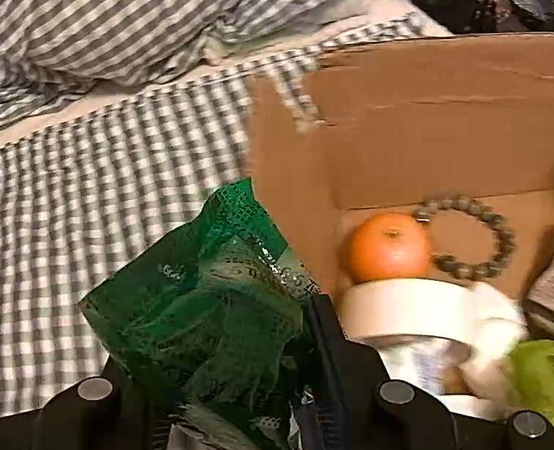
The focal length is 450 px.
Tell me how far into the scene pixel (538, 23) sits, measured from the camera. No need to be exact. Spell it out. sixty inches
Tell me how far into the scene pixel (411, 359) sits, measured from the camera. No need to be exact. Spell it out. eight inches
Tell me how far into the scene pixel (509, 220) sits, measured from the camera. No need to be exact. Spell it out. thirteen inches
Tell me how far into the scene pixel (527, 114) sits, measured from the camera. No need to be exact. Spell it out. eleven inches
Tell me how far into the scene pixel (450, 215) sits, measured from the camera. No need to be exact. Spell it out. thirteen inches
